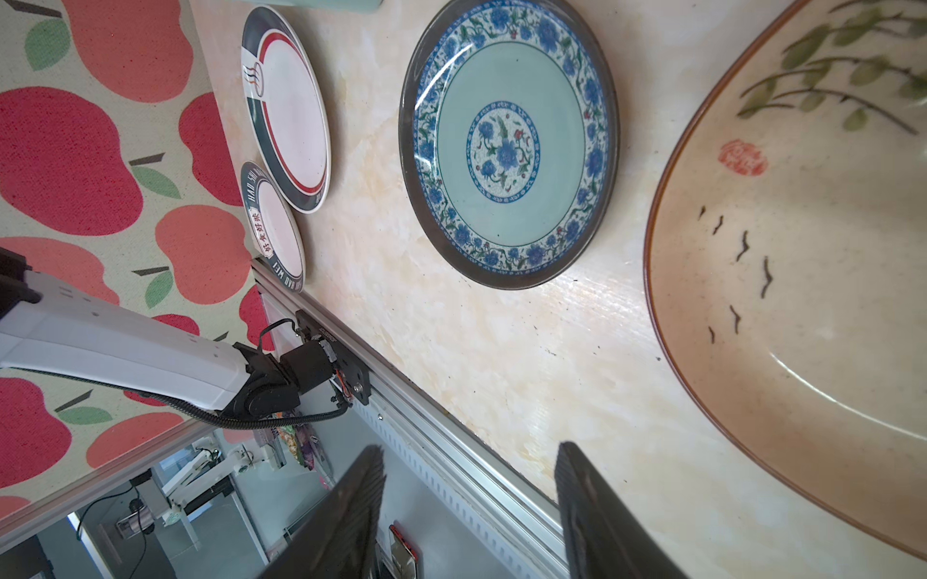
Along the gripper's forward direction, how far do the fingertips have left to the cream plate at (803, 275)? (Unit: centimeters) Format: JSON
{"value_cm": 4.6}

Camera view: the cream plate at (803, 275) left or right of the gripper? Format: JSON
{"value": "right"}

